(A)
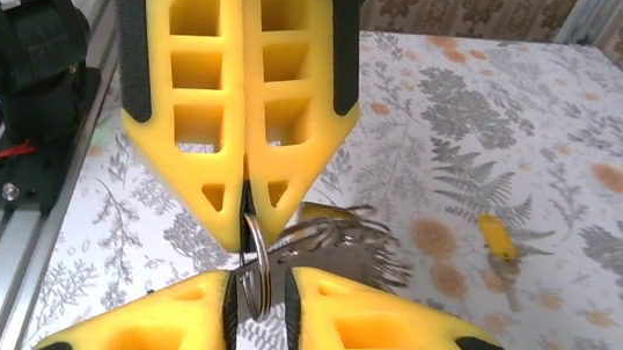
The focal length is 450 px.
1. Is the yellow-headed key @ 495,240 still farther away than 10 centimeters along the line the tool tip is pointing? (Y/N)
Y
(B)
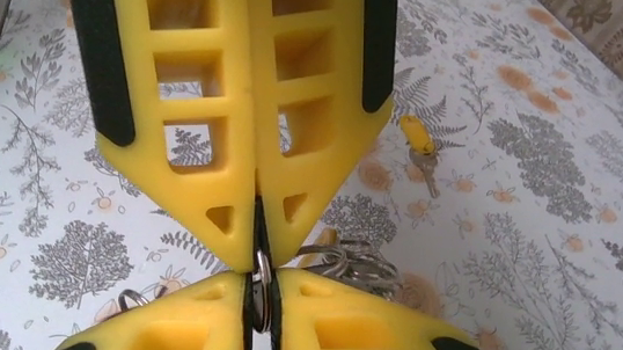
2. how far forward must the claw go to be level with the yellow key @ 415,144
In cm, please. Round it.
29 centimeters
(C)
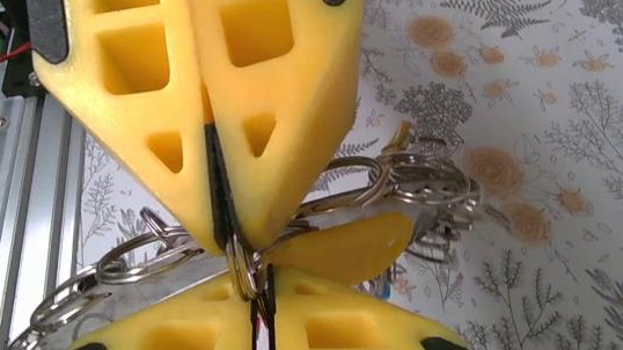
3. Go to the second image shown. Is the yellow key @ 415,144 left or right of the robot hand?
right
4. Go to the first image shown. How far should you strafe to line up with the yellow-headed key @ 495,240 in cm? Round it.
21 centimeters right
